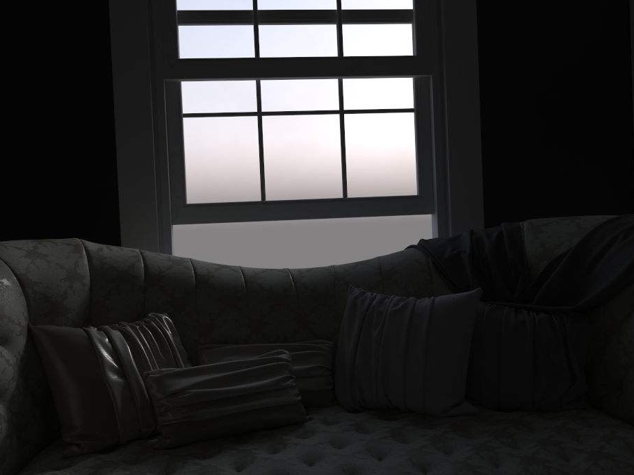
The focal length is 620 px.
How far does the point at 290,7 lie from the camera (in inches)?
123

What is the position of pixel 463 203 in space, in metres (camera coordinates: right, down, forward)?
(0.76, -0.17, 3.20)

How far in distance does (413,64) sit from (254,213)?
1.12 metres

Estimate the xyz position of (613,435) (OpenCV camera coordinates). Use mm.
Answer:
(917, 612, 1914)

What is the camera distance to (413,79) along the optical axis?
3.27 metres

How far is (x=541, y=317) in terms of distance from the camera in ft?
7.53

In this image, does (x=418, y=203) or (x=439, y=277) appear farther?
(x=418, y=203)

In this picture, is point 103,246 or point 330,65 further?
point 330,65

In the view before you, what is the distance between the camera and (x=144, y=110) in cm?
300

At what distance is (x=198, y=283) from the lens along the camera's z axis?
8.30 ft

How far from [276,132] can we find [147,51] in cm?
74

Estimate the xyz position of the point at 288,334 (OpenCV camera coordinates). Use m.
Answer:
(-0.12, 0.40, 2.52)

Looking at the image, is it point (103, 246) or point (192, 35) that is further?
point (192, 35)

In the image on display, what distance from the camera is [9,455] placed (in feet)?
6.02

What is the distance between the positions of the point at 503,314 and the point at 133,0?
225 centimetres

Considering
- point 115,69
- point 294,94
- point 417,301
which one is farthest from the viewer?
point 294,94

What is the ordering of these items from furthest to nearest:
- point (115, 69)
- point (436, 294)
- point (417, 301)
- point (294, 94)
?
point (294, 94) → point (115, 69) → point (436, 294) → point (417, 301)

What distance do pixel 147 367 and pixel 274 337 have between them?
0.57 metres

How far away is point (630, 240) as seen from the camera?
223 centimetres

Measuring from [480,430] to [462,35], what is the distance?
2.05 meters

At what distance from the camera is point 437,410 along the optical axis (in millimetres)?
2144

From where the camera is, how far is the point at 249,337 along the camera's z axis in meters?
2.48

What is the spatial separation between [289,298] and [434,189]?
1.11 metres
